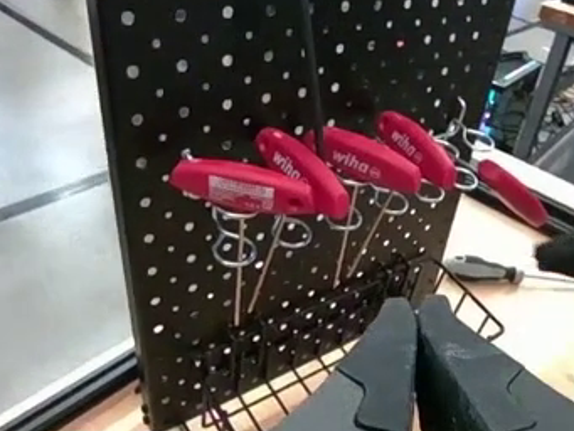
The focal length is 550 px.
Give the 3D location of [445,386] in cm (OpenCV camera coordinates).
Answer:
(2.3, 2.5, 7.5)

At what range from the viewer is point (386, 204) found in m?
0.42

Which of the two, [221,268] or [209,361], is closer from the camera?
[221,268]

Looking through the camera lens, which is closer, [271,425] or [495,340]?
[271,425]

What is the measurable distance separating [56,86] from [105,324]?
1.64m

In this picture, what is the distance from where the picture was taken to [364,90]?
34.5 centimetres

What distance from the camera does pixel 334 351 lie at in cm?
51.2

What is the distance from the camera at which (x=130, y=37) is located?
0.812 ft

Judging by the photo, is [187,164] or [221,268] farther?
[221,268]

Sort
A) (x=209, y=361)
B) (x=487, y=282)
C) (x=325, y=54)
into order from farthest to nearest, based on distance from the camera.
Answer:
(x=487, y=282) → (x=209, y=361) → (x=325, y=54)

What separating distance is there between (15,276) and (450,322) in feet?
6.18

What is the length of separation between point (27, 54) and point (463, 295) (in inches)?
121.93

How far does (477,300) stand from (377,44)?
34.3 cm

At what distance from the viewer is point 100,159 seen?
2348 mm

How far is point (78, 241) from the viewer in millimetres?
1925

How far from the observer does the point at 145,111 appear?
10.63 inches

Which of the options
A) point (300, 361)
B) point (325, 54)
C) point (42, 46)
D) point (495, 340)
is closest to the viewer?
point (325, 54)

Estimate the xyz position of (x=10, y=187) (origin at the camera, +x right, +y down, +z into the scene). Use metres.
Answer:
(-0.990, -0.098, 2.143)

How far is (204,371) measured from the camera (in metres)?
0.41

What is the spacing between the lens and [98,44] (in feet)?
0.82

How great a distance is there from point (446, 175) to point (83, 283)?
1619 millimetres

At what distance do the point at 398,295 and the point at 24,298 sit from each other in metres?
1.47

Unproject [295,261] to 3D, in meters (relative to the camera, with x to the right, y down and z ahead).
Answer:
(0.007, 0.034, 0.402)
